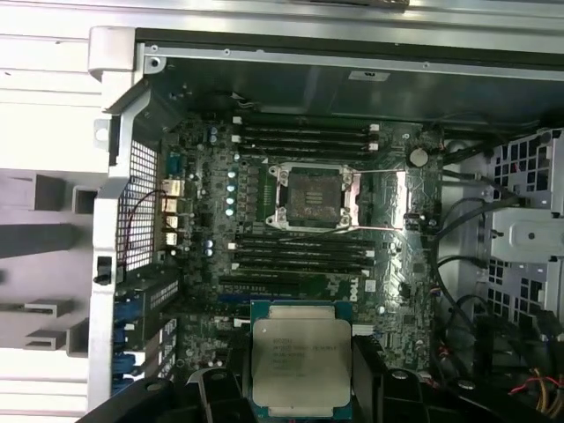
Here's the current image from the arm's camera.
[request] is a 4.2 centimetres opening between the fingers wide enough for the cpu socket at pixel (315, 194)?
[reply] No.
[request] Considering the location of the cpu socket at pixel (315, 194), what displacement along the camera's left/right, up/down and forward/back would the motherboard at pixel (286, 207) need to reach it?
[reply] Right by 3.2 centimetres, up by 1.5 centimetres, forward by 0.1 centimetres.
